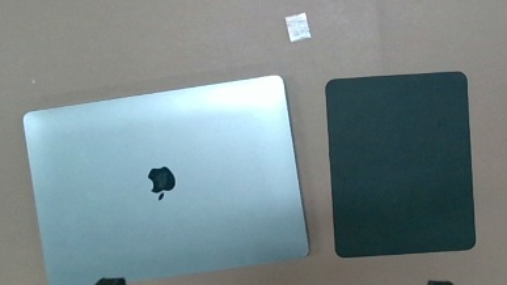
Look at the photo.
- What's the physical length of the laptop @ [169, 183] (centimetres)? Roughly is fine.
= 30
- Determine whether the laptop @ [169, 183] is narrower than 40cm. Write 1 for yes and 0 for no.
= 1
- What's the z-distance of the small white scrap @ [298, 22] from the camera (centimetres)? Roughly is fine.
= 58
